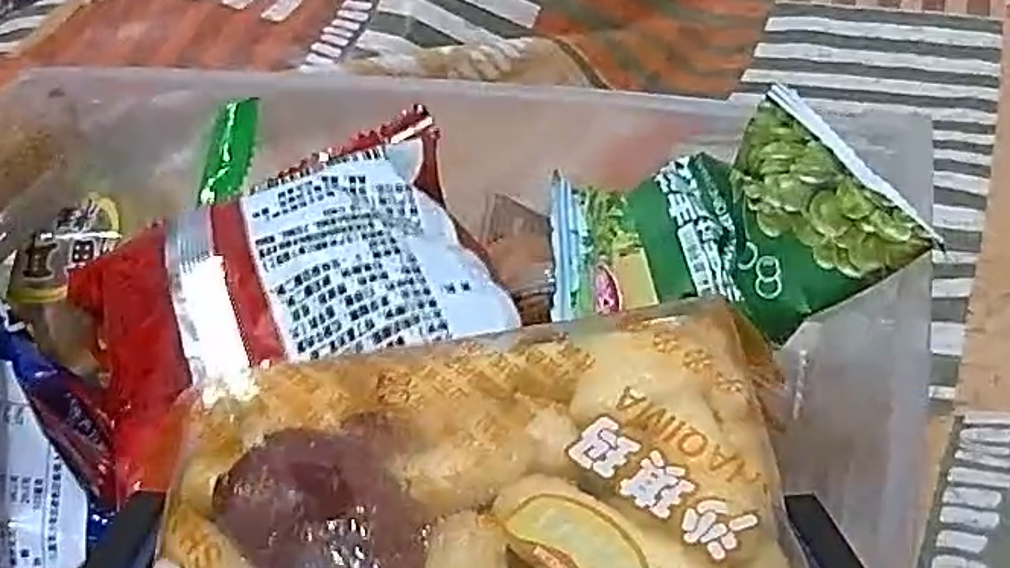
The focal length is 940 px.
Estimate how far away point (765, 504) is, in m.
0.093
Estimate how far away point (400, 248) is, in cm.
16.3
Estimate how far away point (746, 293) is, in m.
0.153
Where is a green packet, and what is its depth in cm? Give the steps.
Pixel: (787, 227)
Opposite edges: (556, 304), (876, 174)
Size in pixels = √((876 - 556)² + (304 - 174)²) = 345 px
Actual size ≈ 6.1 cm
Distance = focal length × actual size / size in pixels = 940 × 6.1 / 345 = 16.6 cm
